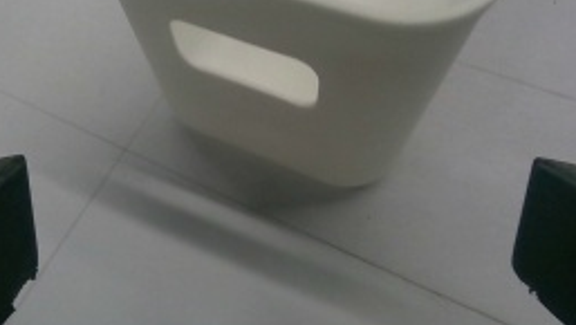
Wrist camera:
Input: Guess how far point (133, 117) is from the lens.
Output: 7.5 inches
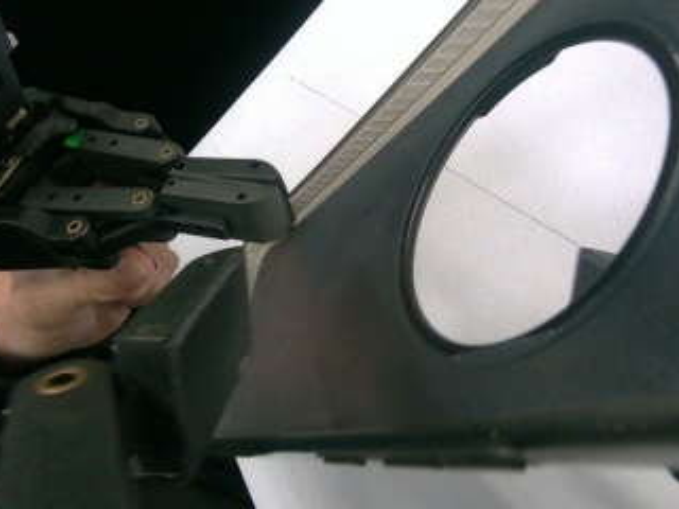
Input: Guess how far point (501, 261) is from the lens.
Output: 8.6 inches
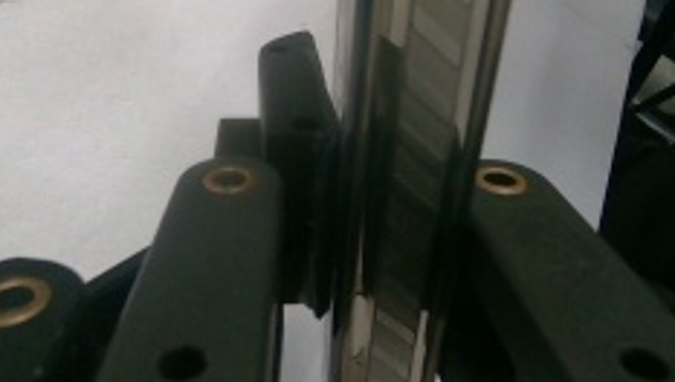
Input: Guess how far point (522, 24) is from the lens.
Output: 10.6 inches
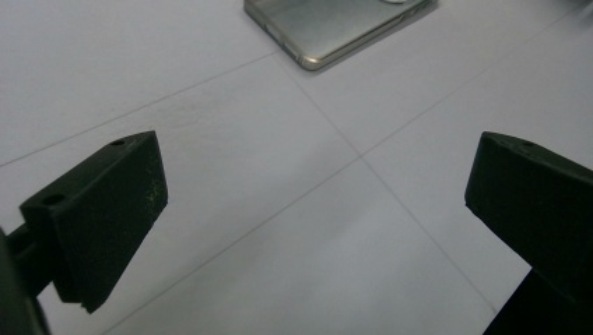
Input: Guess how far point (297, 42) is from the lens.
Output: 8.3 inches
